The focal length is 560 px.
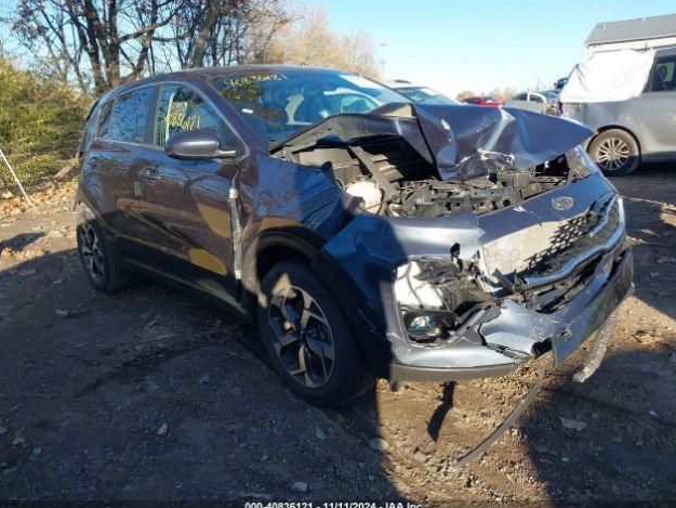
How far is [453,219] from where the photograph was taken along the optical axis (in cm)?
256

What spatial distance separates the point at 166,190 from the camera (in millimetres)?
3884

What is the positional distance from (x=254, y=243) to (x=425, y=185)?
102cm

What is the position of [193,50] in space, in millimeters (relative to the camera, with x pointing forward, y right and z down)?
(16870, -4368, -6128)

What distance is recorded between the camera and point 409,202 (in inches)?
115

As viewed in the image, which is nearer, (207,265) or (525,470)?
(525,470)

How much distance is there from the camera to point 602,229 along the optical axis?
300 centimetres

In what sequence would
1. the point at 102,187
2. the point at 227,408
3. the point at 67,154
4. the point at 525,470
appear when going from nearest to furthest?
the point at 525,470
the point at 227,408
the point at 102,187
the point at 67,154

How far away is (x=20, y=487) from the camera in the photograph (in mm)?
2766

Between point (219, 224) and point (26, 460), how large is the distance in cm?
165

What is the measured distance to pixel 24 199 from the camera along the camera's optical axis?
35.1ft

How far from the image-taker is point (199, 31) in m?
16.4

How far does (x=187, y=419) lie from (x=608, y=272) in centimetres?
244

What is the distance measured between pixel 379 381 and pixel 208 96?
2.16m

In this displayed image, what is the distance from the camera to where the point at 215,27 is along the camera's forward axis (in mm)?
18386

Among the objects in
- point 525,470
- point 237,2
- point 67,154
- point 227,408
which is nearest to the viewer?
point 525,470

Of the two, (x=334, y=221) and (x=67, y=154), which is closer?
(x=334, y=221)

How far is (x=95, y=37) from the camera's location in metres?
15.4

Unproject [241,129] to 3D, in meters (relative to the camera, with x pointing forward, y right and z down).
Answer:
(3.45, -0.59, -0.77)

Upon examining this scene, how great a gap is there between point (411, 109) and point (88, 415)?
262 centimetres

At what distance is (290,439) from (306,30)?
3006 cm

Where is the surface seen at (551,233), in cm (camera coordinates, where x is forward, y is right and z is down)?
(291, 111, -11)
